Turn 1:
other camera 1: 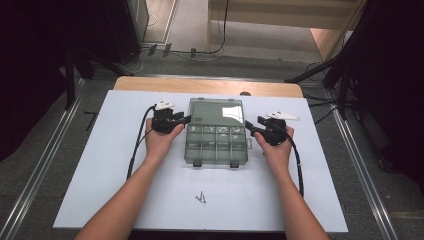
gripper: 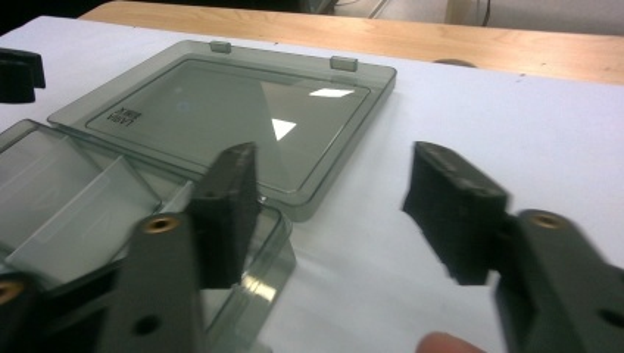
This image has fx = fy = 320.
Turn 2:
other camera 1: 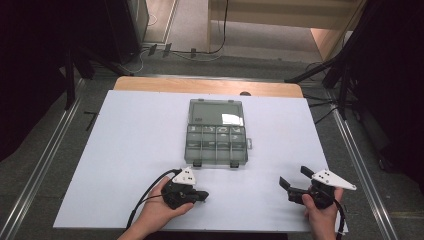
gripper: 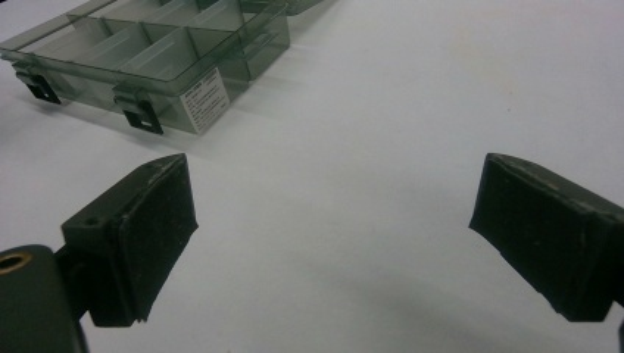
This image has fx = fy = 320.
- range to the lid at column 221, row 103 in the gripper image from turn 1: 9.8 inches
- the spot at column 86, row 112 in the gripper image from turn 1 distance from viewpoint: 10.7 inches
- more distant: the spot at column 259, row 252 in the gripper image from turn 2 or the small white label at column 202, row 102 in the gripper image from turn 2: the small white label at column 202, row 102 in the gripper image from turn 2
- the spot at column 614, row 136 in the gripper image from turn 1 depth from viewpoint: 6.9 inches
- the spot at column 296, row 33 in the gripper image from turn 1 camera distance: 13.9 inches
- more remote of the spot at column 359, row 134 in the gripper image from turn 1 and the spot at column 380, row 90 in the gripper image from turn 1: the spot at column 380, row 90 in the gripper image from turn 1
